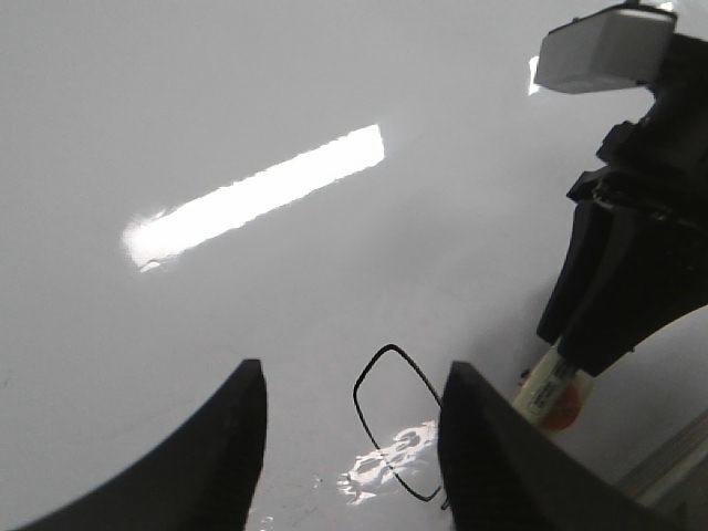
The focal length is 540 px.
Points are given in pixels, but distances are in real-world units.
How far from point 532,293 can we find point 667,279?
4.86 inches

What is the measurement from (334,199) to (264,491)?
0.566 feet

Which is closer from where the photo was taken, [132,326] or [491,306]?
[132,326]

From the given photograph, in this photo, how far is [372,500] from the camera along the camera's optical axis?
271 millimetres

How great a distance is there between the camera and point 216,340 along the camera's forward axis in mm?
294

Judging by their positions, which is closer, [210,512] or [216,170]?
[210,512]

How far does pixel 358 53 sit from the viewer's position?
41.2 centimetres

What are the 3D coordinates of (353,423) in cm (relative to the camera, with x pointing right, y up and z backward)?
(-0.1, -9.4, -28.6)

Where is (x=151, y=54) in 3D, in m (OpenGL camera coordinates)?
(-0.139, 0.129, -0.375)

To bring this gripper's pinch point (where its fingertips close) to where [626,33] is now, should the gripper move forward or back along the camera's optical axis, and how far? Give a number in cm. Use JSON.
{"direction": "forward", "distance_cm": 7.2}

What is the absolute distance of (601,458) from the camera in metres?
0.303

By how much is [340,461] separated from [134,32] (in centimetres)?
31.2

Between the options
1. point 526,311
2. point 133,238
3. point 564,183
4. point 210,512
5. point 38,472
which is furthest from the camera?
point 564,183

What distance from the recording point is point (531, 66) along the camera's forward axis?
1.445ft

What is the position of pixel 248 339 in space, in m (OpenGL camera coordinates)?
(-0.058, -0.052, -0.297)

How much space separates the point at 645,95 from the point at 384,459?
0.361 meters

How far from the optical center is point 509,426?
87 millimetres

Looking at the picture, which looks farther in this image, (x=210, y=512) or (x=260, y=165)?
(x=260, y=165)

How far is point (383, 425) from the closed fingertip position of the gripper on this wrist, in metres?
0.184

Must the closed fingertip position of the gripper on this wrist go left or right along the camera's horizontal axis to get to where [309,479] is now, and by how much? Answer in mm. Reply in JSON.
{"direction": "left", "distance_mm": 22}

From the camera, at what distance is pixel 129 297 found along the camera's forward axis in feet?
0.972

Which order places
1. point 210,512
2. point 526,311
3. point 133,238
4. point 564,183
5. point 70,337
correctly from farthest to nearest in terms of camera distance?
point 564,183 → point 526,311 → point 133,238 → point 70,337 → point 210,512

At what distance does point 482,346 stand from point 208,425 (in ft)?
0.847

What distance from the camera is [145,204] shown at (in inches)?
12.71

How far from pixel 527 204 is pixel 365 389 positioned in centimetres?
17.4

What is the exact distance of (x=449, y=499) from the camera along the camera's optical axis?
10.6cm

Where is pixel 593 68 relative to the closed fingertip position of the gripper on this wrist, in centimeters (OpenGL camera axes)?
(8.4, 9.5, -7.7)
